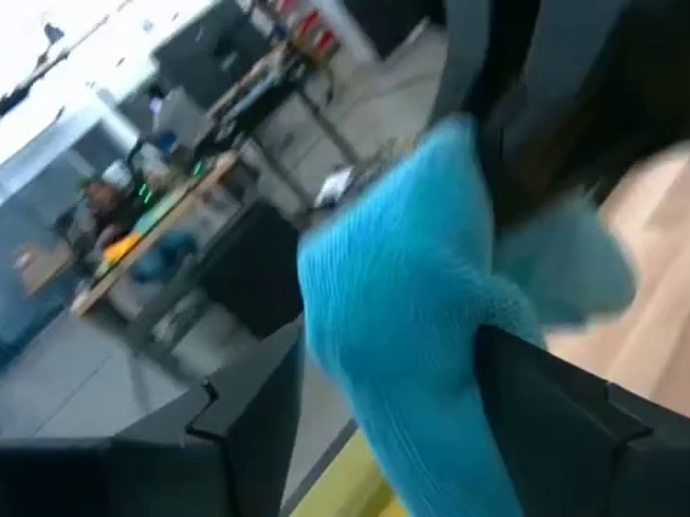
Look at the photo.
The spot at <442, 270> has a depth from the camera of 0.10 m.
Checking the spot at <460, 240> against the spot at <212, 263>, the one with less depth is the spot at <460, 240>.
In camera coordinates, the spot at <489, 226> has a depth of 0.11 m.
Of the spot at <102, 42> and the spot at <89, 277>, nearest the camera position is the spot at <89, 277>.
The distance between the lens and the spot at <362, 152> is 3.46 m.
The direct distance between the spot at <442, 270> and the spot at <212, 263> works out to 2.34 m.
